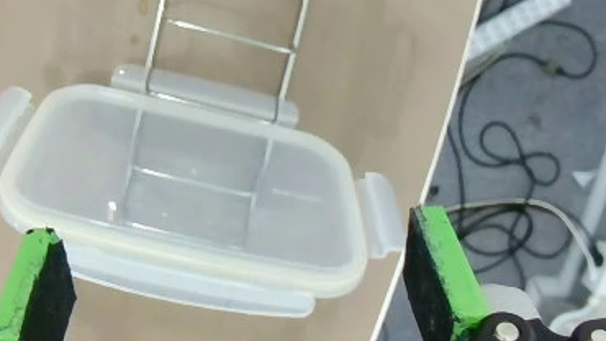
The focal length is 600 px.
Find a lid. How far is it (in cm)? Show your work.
Location: (136, 176)
Endpoints: (12, 152), (362, 231)
Apparent size = √((362 - 12)² + (231 - 152)²) = 359 px
Physical size ≈ 18.4 cm
Depth = focal length × physical size / apparent size = 600 × 18.4 / 359 = 30.8 cm
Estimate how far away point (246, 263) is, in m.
0.258
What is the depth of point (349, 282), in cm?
27.3
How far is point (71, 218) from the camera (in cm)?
25.5
